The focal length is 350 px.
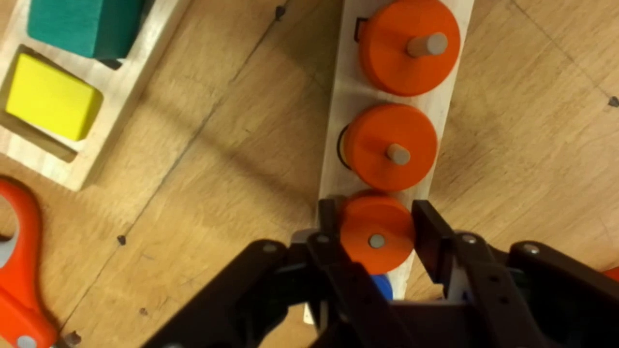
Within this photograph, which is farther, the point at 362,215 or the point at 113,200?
the point at 113,200

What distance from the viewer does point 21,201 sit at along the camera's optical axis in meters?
0.177

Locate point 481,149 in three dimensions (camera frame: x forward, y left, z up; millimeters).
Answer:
(180, -87, 14)

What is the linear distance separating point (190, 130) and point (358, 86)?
0.276ft

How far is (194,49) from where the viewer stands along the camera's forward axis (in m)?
0.163

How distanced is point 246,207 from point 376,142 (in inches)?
3.17

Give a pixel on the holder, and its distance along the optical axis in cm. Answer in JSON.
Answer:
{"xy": [333, 178], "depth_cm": 16.9}

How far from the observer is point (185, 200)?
187 millimetres

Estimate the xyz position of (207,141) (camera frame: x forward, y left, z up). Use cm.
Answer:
(17.7, 5.2, 1.7)

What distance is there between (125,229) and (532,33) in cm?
22.5

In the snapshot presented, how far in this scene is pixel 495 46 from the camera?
0.165 meters

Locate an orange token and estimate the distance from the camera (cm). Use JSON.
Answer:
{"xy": [377, 234], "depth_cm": 15.5}

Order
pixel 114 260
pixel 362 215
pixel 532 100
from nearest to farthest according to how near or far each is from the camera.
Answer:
pixel 362 215 < pixel 532 100 < pixel 114 260

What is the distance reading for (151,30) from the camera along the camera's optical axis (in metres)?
0.149

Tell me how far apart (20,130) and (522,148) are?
0.243 meters

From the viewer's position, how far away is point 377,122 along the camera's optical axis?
143 millimetres

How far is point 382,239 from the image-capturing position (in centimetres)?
15.5

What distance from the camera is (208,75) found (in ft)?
0.548

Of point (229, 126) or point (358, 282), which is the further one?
point (229, 126)
